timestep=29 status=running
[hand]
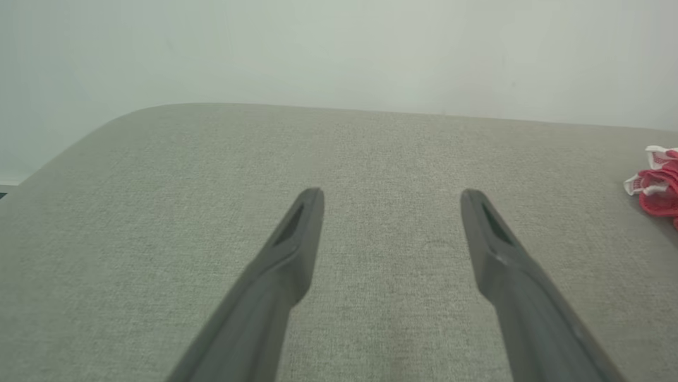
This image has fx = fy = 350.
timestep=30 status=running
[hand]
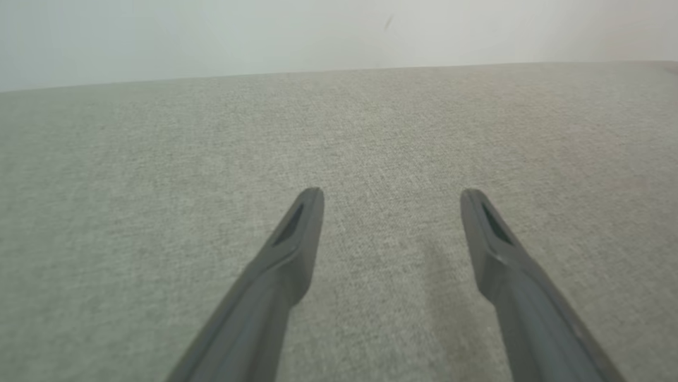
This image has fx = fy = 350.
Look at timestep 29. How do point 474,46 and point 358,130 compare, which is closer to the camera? Point 358,130.
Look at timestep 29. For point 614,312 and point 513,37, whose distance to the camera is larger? Point 513,37.
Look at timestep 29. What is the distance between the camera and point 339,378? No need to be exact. Roughly 17 cm.
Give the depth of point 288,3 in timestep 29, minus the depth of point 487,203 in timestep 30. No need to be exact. 44 cm.
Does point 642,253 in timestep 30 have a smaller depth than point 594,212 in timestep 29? Yes.
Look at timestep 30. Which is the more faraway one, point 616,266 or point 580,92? Point 580,92.
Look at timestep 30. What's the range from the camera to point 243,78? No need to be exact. Roughly 25 cm.
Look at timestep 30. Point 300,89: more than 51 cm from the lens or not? No.
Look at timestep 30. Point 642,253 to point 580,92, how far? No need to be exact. Roughly 18 cm.
